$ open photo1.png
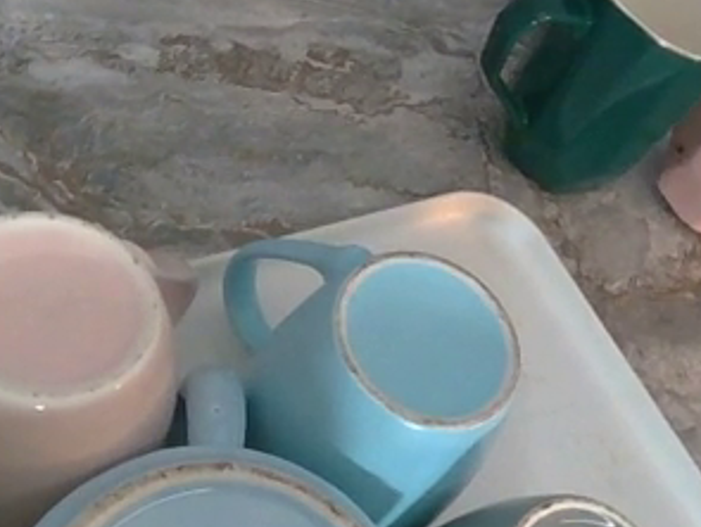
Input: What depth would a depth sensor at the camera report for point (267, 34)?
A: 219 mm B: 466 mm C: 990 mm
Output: B
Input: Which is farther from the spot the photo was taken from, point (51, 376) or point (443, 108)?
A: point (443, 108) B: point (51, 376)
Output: A
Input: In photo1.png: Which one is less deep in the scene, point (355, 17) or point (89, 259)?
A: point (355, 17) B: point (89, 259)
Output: B
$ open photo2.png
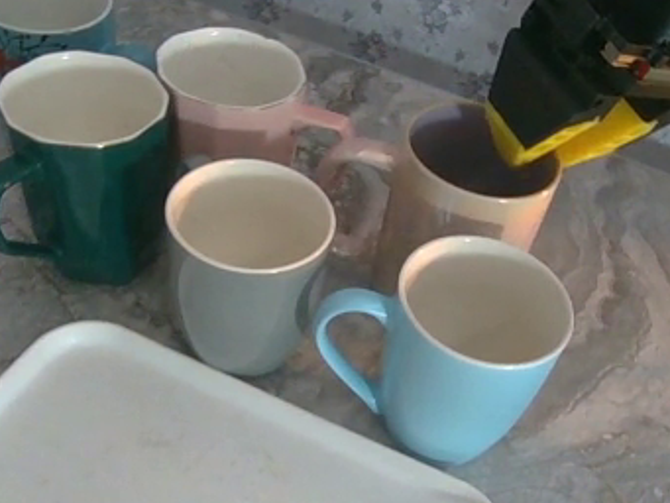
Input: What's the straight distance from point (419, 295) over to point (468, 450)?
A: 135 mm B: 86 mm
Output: B
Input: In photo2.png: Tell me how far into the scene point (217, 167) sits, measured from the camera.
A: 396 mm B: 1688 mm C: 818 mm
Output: A
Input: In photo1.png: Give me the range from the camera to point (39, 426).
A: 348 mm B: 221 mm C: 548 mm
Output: B
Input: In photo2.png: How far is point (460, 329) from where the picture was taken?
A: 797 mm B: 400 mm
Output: B
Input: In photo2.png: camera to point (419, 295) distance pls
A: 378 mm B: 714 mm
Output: A
